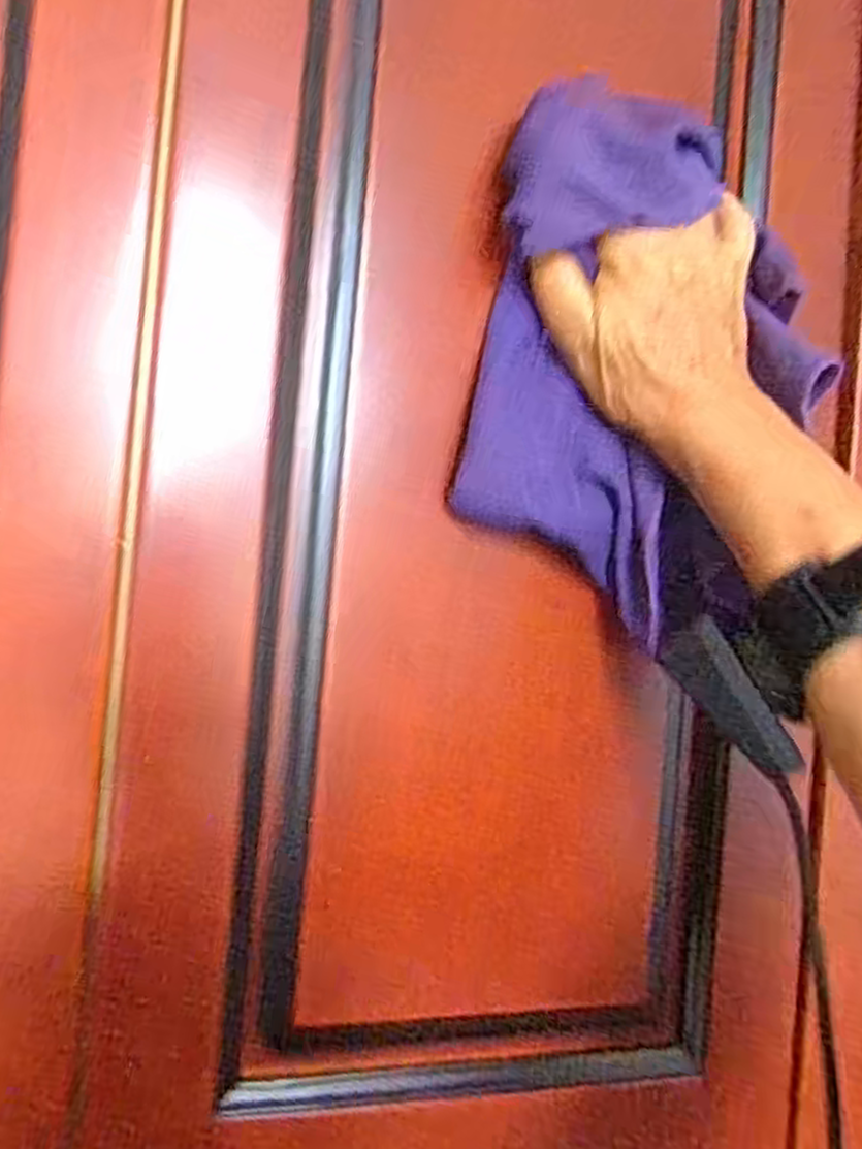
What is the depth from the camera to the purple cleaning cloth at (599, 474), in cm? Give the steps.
Opposite edges: (716, 131), (456, 519)
Actual size across the view ≈ 21.1 cm
Size in the image = √((716 − 456)² + (519 − 131)²) = 467 px
Focal length ≈ 780 px
Depth = focal length × actual size / size in the image = 780 × 21.1 / 467 = 35.2 cm
